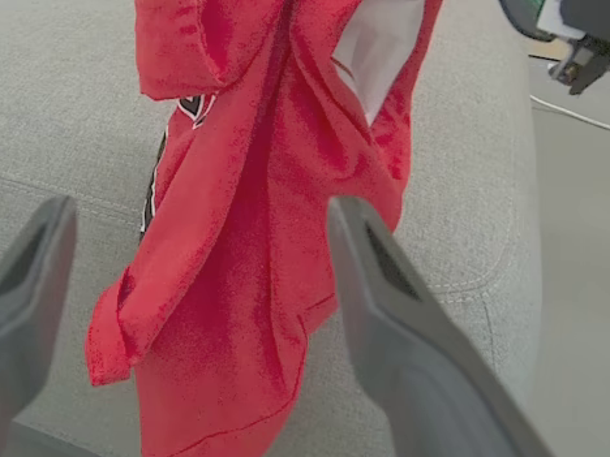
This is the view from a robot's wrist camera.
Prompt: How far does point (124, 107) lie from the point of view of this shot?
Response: around 425 mm

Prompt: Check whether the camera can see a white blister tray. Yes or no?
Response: no

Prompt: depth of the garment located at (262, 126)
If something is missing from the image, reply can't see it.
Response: around 271 mm

